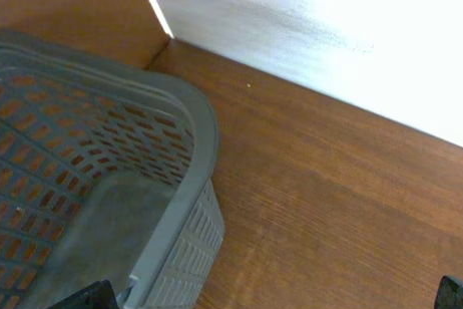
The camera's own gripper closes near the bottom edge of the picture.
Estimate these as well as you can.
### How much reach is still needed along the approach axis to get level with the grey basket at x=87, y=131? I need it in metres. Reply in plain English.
The fingertips would draw even with the grey basket at x=87, y=131 after a forward move of 0.343m.

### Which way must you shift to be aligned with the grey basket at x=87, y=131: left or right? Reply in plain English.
In the photo, the grey basket at x=87, y=131 is found to the left of the gripper.

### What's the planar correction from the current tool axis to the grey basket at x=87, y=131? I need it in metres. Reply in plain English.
Aligning the claw with the grey basket at x=87, y=131 in the gripper frame takes 0.255m to the left and 0.058m down.

